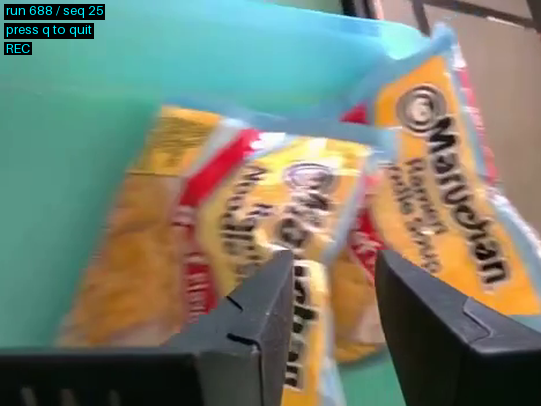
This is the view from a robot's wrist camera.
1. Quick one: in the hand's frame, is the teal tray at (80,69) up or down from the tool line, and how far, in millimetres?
up by 54 millimeters
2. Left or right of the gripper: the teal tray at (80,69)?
left
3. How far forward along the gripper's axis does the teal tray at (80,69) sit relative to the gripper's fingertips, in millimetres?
86 millimeters
